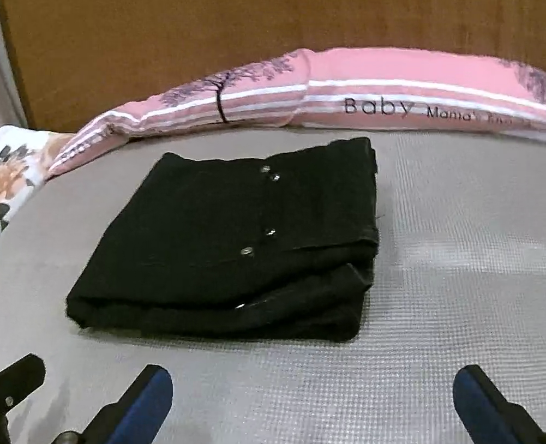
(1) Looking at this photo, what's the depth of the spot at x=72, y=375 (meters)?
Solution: It's 0.229 meters away.
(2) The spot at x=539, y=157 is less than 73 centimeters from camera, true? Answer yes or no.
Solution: yes
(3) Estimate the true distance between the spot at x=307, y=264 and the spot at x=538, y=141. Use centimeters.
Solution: 44.7 centimeters
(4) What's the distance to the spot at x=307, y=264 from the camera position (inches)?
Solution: Depth: 8.3 inches.
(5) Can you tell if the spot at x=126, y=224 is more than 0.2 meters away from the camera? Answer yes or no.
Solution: yes
